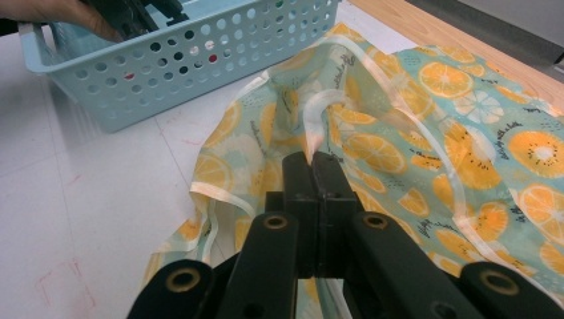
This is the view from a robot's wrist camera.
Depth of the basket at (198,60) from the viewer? From where the picture was taken, the basket at (198,60) is about 264 millimeters away.
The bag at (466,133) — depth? The image puts the bag at (466,133) at a depth of 242 millimeters.
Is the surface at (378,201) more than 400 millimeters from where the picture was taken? Nope.
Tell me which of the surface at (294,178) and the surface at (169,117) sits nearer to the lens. Comparing the surface at (294,178) with the surface at (169,117), the nearer to the camera is the surface at (294,178).
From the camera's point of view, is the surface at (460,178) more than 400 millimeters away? Nope.
